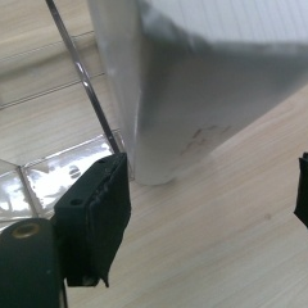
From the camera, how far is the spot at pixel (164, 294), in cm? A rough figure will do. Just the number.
23
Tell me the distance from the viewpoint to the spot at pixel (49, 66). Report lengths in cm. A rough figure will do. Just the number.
26
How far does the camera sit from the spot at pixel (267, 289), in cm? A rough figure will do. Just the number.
24
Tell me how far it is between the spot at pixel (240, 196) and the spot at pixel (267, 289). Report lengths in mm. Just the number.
85
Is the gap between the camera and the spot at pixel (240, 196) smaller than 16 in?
yes
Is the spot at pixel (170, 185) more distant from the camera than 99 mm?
yes
